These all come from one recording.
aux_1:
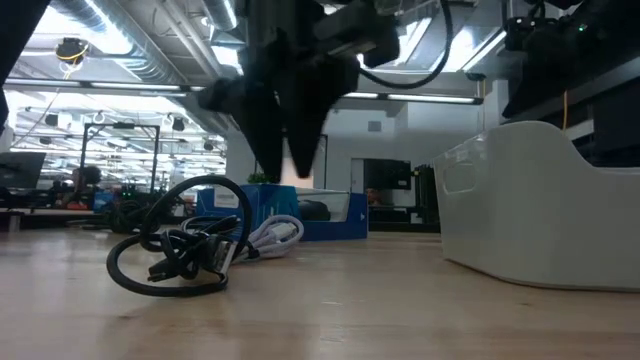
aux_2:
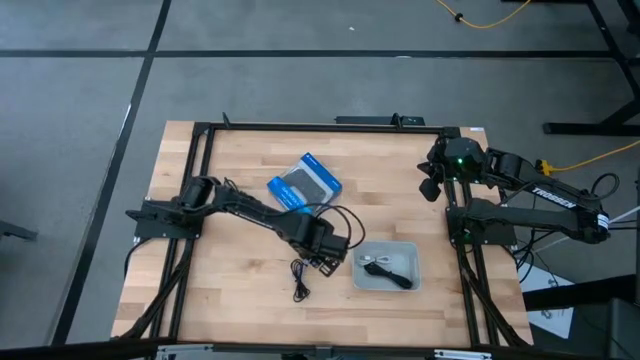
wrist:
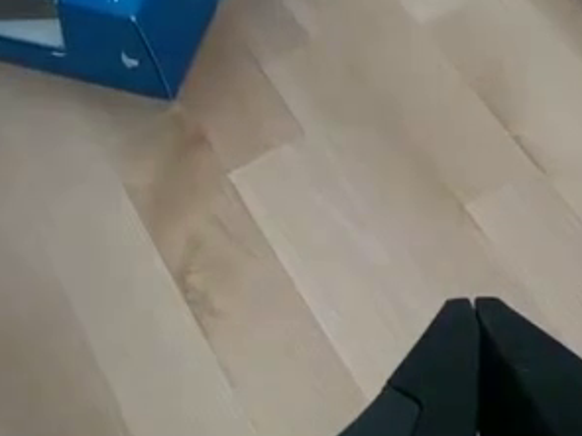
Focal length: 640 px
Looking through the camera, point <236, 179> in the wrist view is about 33.9 cm away.
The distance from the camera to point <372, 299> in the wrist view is 30.4 cm.
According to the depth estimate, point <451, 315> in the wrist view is 9.3 cm from the camera.
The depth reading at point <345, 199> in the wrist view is 32.8 cm.
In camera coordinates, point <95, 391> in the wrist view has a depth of 30.0 cm.
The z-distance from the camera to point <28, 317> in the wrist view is 31.9 cm.
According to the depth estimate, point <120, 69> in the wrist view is 34.8 cm from the camera.
